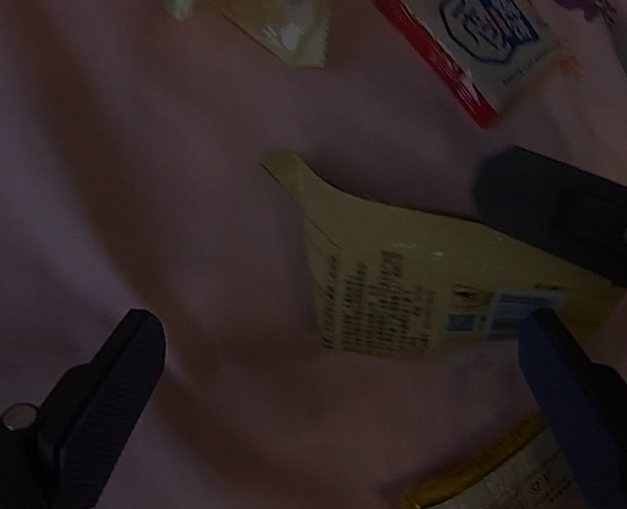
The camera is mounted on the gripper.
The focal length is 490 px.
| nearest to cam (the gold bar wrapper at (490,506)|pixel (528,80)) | The gold bar wrapper at (490,506) |
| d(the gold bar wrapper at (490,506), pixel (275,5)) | 7.3 inches |
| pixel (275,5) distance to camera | 6.1 inches |
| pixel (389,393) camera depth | 5.8 inches |
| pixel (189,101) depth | 5.9 inches |
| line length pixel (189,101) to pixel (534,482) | 6.9 inches |
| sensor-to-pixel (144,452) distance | 4.6 inches |
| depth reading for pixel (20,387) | 4.3 inches |
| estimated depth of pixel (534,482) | 5.7 inches |
